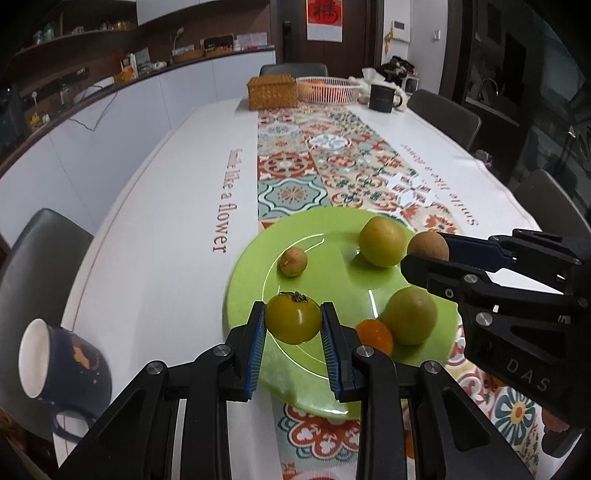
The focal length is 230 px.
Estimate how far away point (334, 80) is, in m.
0.729
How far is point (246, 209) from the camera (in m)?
0.295
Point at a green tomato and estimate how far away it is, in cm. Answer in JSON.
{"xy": [294, 320], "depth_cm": 9.8}
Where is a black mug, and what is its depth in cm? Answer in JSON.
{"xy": [382, 98], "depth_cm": 58.4}
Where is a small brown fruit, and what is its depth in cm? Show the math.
Location: (293, 261)
Endpoints: (282, 273), (304, 251)
Size in pixels = √((304 - 282)² + (273 - 251)²) = 31 px
True size ≈ 2.9 cm
Distance = focal length × true size / size in pixels = 230 × 2.9 / 31 = 21.5 cm
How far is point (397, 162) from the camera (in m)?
0.379
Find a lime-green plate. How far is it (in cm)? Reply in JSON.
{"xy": [259, 273], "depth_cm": 21.0}
